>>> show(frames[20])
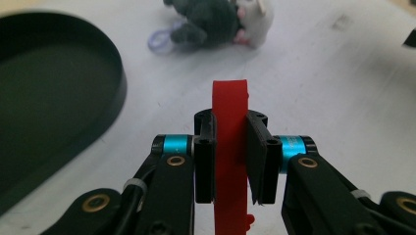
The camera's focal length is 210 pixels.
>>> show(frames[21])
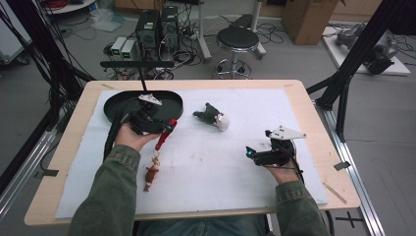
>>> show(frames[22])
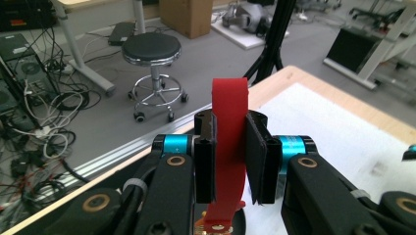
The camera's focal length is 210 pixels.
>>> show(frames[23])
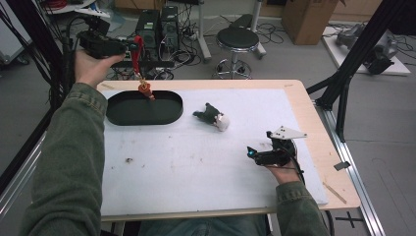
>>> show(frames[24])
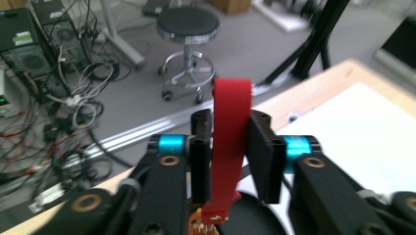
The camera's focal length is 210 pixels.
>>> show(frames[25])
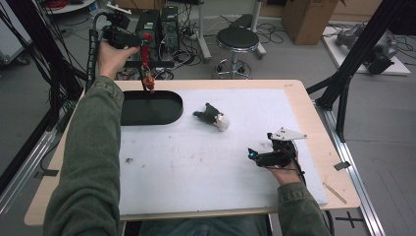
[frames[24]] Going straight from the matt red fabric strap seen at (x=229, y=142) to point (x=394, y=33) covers 2.270 m.
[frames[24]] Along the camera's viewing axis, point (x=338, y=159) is 0.412 m out.
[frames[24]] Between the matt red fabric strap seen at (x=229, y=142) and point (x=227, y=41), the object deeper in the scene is point (x=227, y=41).
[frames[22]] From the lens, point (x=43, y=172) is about 1.048 m away.
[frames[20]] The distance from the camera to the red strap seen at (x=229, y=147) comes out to 0.096 m.
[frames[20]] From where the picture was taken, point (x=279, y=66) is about 0.279 m away.
